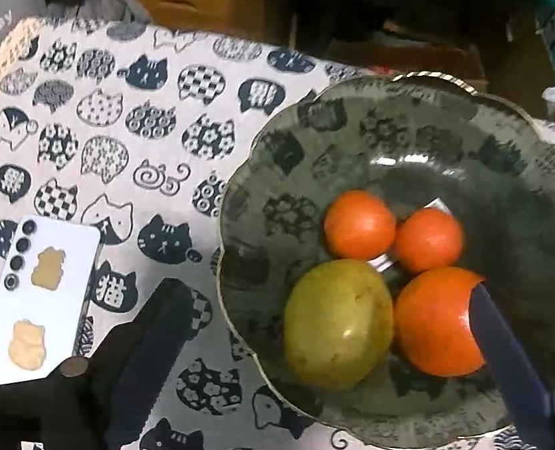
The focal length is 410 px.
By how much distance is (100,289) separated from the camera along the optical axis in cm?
26.6

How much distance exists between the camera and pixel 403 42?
27.58 inches

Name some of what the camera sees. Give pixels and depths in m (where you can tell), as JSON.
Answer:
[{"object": "tabletop", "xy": [119, 96], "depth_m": 0.315}, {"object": "whole yellow pear", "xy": [337, 324], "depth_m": 0.198}, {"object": "glass bowl", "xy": [550, 177]}]

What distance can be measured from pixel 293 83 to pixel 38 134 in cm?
22.5

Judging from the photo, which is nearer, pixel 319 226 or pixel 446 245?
pixel 446 245

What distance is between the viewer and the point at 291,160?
300 mm

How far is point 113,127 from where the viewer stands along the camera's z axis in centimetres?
30.7

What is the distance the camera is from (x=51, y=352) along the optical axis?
0.232 metres

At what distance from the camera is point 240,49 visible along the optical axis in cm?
32.6

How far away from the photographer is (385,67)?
689mm

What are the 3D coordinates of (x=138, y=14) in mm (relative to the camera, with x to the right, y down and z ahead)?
(-296, -415, 717)

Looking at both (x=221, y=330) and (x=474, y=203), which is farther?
(x=474, y=203)

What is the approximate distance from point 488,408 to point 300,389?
0.125 meters

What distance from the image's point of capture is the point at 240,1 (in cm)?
66.5

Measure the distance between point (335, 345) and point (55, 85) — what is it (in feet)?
1.025

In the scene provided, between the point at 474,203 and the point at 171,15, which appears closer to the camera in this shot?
the point at 474,203

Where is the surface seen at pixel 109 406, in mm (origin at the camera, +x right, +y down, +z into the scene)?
(-35, 37, 72)

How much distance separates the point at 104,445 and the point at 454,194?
28.5 cm
